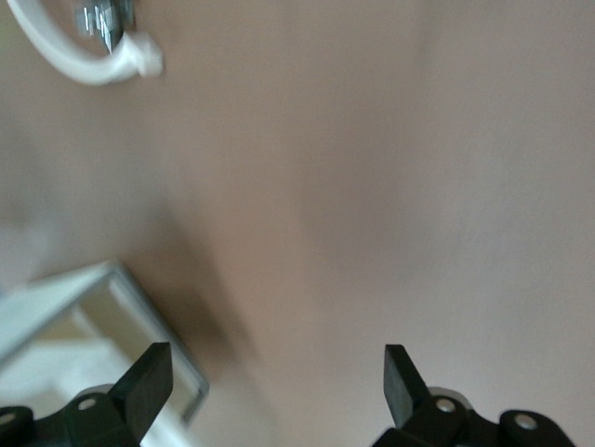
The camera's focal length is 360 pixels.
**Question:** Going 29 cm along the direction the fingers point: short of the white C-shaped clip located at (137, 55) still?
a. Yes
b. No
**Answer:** b.

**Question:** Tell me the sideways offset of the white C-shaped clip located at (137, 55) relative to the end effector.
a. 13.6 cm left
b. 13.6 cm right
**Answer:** a.

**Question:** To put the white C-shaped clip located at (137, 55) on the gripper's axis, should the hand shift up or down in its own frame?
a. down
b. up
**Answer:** b.

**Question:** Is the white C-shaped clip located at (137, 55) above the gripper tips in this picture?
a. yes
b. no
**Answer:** a.

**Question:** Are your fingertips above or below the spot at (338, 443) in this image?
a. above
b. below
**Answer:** a.

